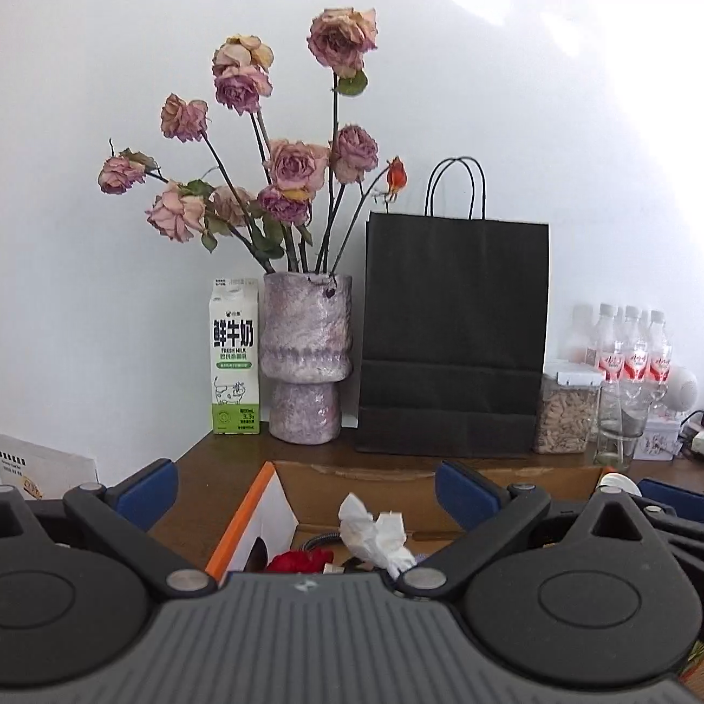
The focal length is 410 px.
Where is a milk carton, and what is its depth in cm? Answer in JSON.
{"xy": [234, 319], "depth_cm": 57.5}
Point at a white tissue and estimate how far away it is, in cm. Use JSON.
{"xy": [378, 541], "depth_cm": 21.1}
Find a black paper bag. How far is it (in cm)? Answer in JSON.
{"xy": [456, 294], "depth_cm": 50.2}
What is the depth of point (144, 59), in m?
0.601
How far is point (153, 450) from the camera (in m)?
0.753
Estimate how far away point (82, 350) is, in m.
0.746
